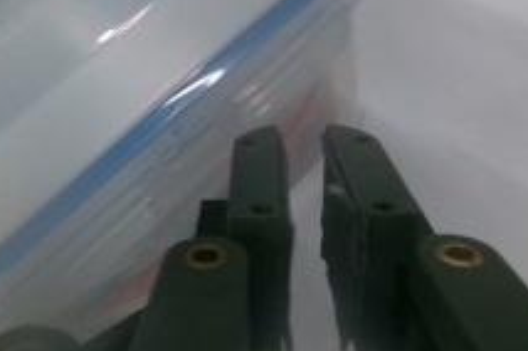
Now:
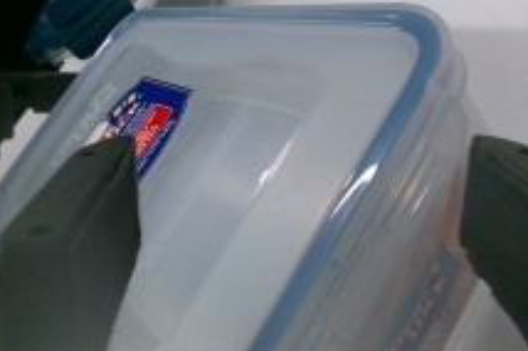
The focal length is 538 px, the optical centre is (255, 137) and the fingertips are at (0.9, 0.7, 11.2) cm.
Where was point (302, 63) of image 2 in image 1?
out of view
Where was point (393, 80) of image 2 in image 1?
out of view
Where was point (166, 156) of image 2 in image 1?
out of view
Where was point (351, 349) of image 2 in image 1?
[164, 219]
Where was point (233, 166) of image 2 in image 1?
[80, 8]
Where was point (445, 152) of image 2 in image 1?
[318, 58]
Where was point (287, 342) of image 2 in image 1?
[103, 196]
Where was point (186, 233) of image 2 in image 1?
[10, 58]
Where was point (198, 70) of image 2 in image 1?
out of view
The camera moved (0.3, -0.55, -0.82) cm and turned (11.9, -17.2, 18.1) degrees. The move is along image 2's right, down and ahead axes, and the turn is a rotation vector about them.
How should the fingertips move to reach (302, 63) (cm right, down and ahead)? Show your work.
Same point in image 1: out of view, so can't triangulate
Depth ≈ 14.4 cm
Right of the camera = (x - centre x) · depth / focal length = (302 - 255) · 14.4 / 538 = 1.3 cm
Down from the camera = (y - centre y) · depth / focal length = (63 - 137) · 14.4 / 538 = -2.0 cm
Offset = (right, down, depth) - fingertips = (1.3, -2.0, 14.4) - (0.9, 0.7, 11.2) = (0.4, -2.7, 3.2) cm
Between the fingers? no
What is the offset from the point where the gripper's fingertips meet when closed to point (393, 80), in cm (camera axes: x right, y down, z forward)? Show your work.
Same point in image 1: out of view, so can't triangulate
Depth ≈ 11.9 cm
Right of the camera = (x - centre x) · depth / focal length = (393 - 255) · 11.9 / 538 = 3.1 cm
Down from the camera = (y - centre y) · depth / focal length = (80 - 137) · 11.9 / 538 = -1.3 cm
Offset = (right, down, depth) - fingertips = (3.1, -1.3, 11.9) - (0.9, 0.7, 11.2) = (2.2, -2.0, 0.7) cm
Between the fingers? maybe
